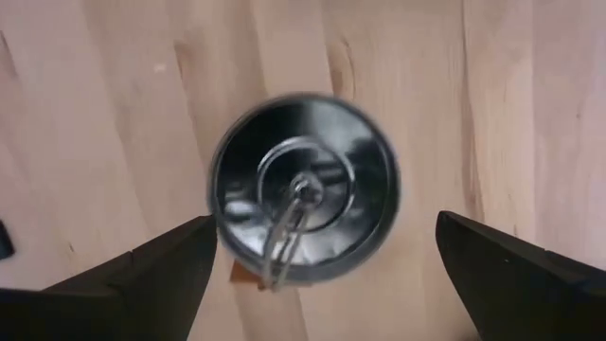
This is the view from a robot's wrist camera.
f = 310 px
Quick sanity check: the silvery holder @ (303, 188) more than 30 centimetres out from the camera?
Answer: nope
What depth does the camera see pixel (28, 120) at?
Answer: 18.6 centimetres
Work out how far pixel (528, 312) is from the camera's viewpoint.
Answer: 6.9 centimetres
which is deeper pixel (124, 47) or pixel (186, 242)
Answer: pixel (124, 47)
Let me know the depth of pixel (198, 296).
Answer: 9.0 centimetres
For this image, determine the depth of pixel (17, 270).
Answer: 20.4 centimetres
